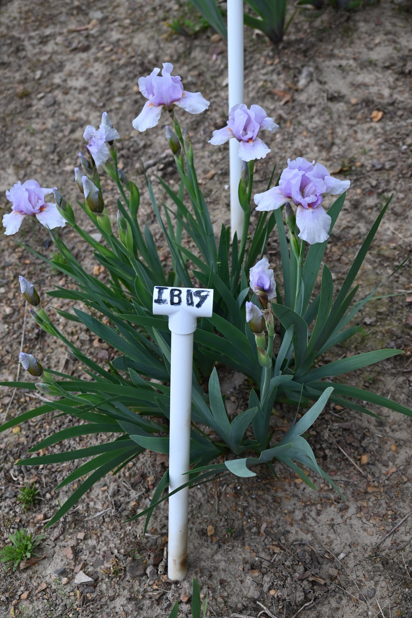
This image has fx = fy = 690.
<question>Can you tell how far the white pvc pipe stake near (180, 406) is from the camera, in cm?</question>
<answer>76 centimetres</answer>
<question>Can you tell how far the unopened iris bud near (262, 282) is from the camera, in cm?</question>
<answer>73 centimetres</answer>
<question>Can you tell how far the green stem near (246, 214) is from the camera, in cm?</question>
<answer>97 centimetres</answer>
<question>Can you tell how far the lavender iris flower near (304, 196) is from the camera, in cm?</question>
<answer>76 centimetres</answer>
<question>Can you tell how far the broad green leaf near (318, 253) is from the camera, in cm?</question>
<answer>91 centimetres</answer>
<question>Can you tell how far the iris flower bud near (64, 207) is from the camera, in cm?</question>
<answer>89 centimetres</answer>
